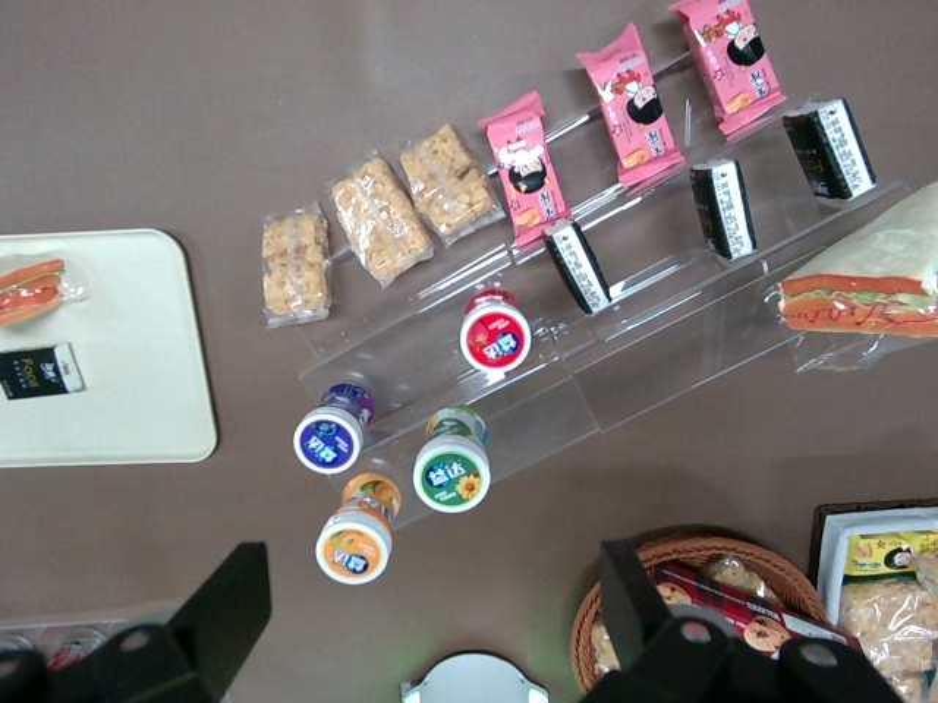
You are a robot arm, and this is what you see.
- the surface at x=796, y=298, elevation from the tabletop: 17.0 centimetres.
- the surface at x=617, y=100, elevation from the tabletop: 6.8 centimetres.
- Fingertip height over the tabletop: 45.9 centimetres.
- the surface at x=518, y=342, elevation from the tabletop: 16.8 centimetres.
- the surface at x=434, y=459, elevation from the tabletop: 22.8 centimetres.
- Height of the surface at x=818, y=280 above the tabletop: 18.8 centimetres.
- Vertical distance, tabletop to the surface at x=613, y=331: 0.0 centimetres.
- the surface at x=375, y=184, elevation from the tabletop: 3.1 centimetres.
